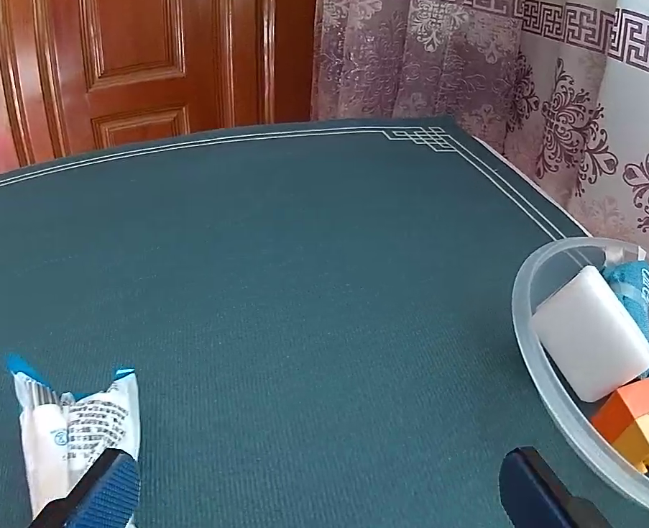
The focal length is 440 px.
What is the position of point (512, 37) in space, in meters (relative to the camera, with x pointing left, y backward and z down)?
(-0.232, -0.468, -0.291)

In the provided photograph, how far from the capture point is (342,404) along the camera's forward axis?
0.21 metres

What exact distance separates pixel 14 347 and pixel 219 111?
69.1cm

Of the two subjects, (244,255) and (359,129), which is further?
(359,129)

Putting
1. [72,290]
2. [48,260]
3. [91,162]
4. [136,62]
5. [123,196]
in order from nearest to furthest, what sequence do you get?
[72,290] < [48,260] < [123,196] < [91,162] < [136,62]

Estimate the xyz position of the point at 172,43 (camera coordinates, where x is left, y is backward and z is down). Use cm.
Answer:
(27.5, -71.6, -41.7)

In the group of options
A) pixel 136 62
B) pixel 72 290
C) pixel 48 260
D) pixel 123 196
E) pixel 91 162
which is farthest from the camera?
pixel 136 62

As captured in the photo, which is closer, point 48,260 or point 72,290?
point 72,290

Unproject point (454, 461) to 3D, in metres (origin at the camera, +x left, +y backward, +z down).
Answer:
(-0.061, -0.183, 0.089)

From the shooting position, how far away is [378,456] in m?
0.18

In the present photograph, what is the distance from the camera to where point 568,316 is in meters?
0.20

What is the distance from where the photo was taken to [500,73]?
1.641 ft

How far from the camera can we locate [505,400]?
0.695 ft

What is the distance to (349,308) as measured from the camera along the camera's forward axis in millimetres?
263

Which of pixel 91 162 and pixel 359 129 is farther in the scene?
pixel 359 129

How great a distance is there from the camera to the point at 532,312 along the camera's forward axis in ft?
0.72

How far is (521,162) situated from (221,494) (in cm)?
53.2

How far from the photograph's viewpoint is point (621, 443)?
0.554ft

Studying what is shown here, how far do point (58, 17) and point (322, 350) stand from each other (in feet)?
2.58

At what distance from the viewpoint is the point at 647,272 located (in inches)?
9.42

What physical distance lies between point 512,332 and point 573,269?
72mm

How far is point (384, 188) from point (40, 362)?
0.30 m

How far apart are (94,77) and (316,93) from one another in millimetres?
429
